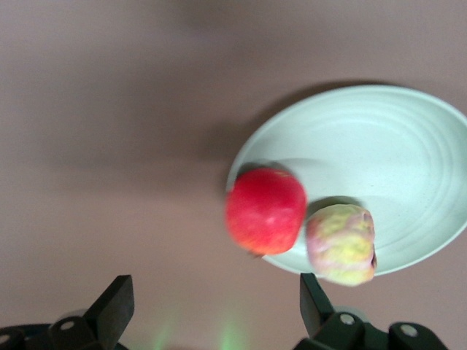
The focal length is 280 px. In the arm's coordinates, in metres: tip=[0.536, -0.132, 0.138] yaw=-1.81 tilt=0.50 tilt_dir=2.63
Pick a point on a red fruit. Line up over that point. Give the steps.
Red fruit: at (266, 200)
Where the gripper would land: (241, 163)
Error right in the picture ~ 0.025 m
Error up in the picture ~ -0.010 m
Picture right, in the arm's axes = (cos(yaw), sin(yaw)) = (cos(-1.81), sin(-1.81)) = (-0.237, -0.972)
Picture up, in the arm's axes = (-sin(yaw), cos(yaw)) = (0.972, -0.237)
Move = error right * picture right + error up * picture up = 0.025 * (-0.237, -0.972) + (-0.010) * (0.972, -0.237) = (-0.016, -0.022) m
Goal = tip + move = (0.536, -0.132) + (-0.016, -0.022) = (0.520, -0.154) m
Distance to move = sqrt((-0.016)**2 + (-0.022)**2) = 0.027 m
Lined up before moving (within 0.02 m)? 0.027 >= 0.02, so no
